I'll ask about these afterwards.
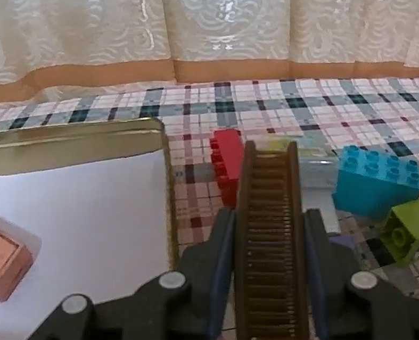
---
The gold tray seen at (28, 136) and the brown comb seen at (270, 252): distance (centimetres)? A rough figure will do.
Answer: 23
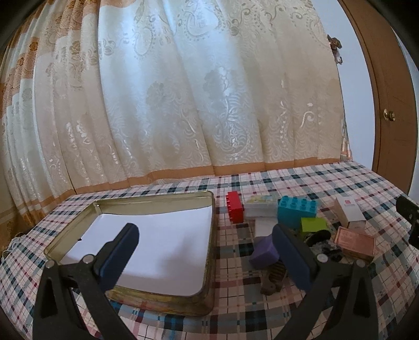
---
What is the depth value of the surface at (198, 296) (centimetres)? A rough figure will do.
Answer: 11
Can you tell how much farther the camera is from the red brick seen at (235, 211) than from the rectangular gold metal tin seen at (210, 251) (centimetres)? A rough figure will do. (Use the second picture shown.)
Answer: 10
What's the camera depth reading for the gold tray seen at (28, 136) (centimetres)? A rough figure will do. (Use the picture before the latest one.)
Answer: 25
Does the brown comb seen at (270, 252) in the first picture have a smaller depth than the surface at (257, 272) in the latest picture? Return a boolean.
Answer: True
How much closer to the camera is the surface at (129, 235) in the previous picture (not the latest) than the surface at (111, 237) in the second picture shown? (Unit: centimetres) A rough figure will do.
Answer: 4
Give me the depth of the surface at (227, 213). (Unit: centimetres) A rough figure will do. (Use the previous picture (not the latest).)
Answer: 12
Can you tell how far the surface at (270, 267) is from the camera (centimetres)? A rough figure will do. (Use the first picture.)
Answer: 10
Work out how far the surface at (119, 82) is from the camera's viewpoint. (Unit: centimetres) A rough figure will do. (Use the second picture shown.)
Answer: 36
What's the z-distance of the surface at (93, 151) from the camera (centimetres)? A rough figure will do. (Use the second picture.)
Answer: 46
